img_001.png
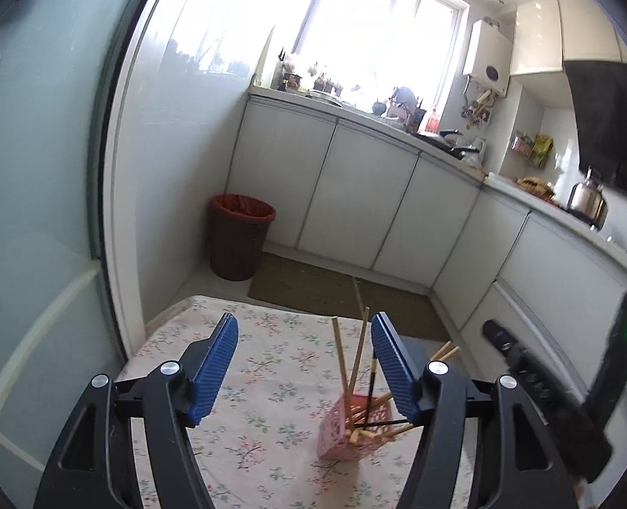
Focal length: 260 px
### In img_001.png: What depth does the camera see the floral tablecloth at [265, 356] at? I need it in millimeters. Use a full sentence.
From the lens, the floral tablecloth at [265, 356] is about 437 mm away.

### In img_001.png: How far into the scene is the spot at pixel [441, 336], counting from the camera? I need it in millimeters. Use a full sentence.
The spot at pixel [441, 336] lies at roughly 1105 mm from the camera.

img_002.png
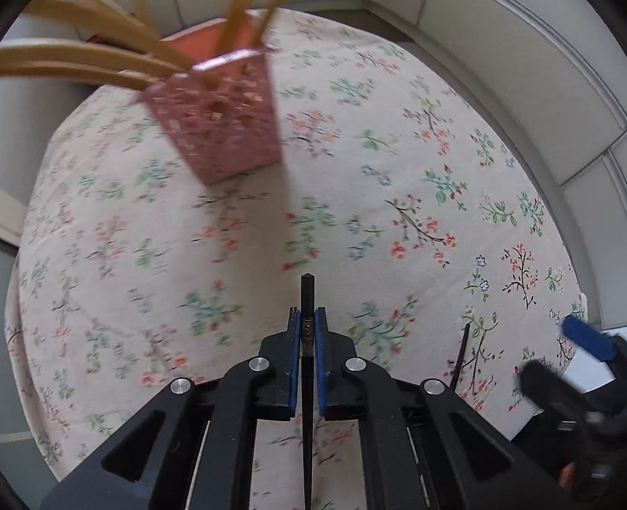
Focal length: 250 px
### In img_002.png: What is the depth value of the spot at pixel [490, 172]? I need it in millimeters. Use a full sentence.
Looking through the camera, the spot at pixel [490, 172] is about 179 mm away.

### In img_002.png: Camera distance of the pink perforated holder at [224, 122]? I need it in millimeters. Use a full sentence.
The distance between the lens and the pink perforated holder at [224, 122] is 132 mm.

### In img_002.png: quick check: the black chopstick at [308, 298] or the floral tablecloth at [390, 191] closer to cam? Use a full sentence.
Measured from the camera, the closer of the black chopstick at [308, 298] and the floral tablecloth at [390, 191] is the black chopstick.

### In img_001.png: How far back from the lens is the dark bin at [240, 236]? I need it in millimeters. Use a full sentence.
The distance between the lens and the dark bin at [240, 236] is 919 mm.

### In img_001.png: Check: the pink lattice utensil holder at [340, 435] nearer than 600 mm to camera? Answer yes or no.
yes

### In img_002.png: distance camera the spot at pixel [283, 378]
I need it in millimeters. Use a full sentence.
The photo places the spot at pixel [283, 378] at a depth of 71 mm.

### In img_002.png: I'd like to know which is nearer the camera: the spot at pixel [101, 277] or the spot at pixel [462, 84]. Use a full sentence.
Of the spot at pixel [101, 277] and the spot at pixel [462, 84], the lower depth value goes to the spot at pixel [101, 277].

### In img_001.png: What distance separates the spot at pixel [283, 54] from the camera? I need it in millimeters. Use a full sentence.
The distance between the lens and the spot at pixel [283, 54] is 1115 mm.

